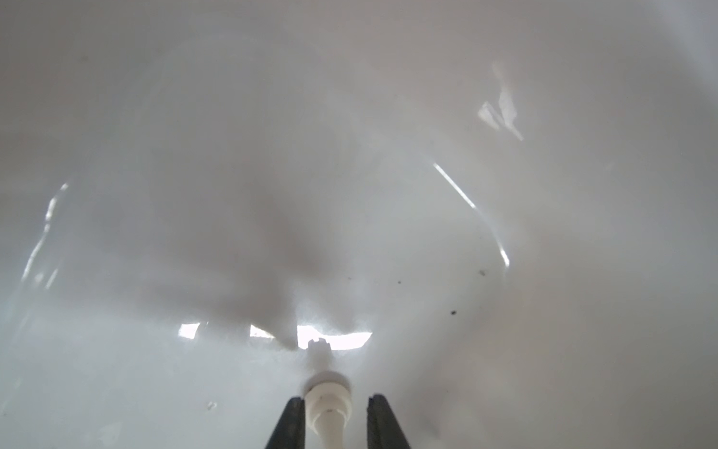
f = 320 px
[request] What's the camera depth reading for pixel (609, 7)? Use a full sentence.
[reply] The estimated depth of pixel (609, 7) from the camera is 94 mm.
[request] Along the viewing direction, how far away is the white tub located at (338, 155)? Use a full sentence.
[reply] By my estimate, the white tub located at (338, 155) is 89 mm from the camera.
[request] So how far away from us is pixel (363, 344) in this picture? Use a full sentence.
[reply] Measured from the camera, pixel (363, 344) is 112 mm away.
[request] How much distance separates the camera from pixel (166, 289)? Use a full sentence.
[reply] From the lens, pixel (166, 289) is about 91 mm away.
